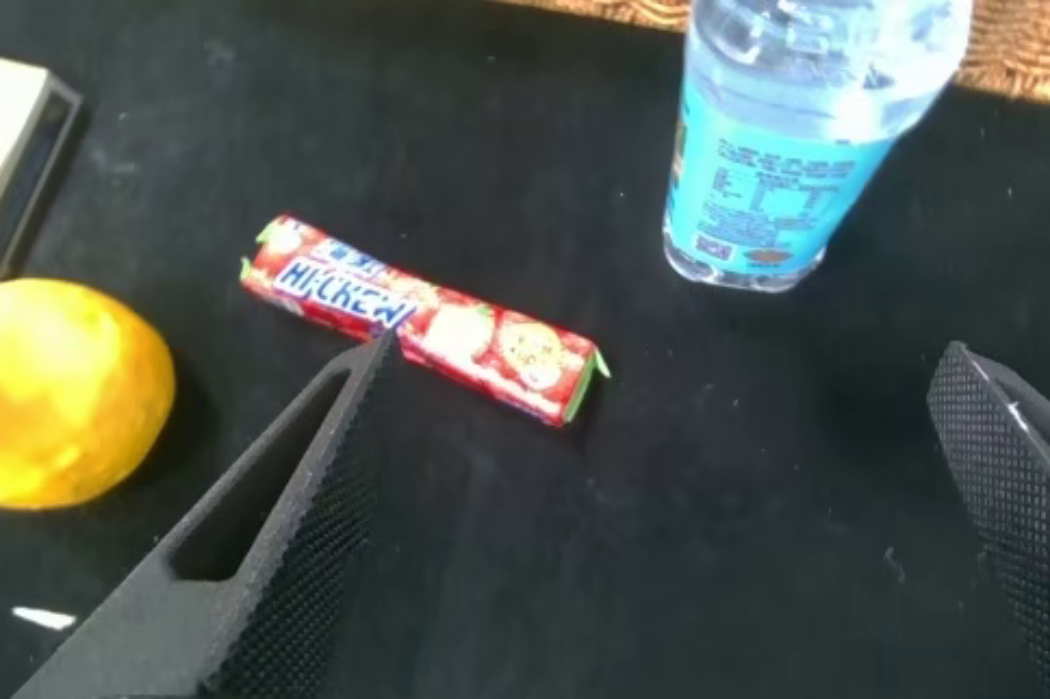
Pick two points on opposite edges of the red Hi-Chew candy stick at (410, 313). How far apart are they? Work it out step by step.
True size ~ 12.5 cm
Endpoints: (261, 249), (584, 388)
Apparent size = sqrt((584 - 261)**2 + (388 - 249)**2) = 352 px
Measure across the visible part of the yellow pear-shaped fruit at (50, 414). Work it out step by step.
True size ~ 7.2 cm
Endpoints: (50, 281), (50, 506)
Apparent size = 506 - 281 = 225 px
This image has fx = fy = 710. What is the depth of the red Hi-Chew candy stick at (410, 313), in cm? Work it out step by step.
Depth = focal length * true size / apparent size = 710 * 12.5 / 352 = 25.2 cm
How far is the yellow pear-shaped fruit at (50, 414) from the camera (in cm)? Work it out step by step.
Depth = focal length * true size / apparent size = 710 * 7.2 / 225 = 22.7 cm
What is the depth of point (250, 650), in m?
0.073
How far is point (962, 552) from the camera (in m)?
0.234
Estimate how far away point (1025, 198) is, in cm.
25.7
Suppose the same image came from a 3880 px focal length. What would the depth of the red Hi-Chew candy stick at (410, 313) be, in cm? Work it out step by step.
Depth = focal length * true size / apparent size = 3880 * 12.5 / 352 = 137.8 cm
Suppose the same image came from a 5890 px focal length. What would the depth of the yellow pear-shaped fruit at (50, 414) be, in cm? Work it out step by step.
Depth = focal length * true size / apparent size = 5890 * 7.2 / 225 = 188.5 cm
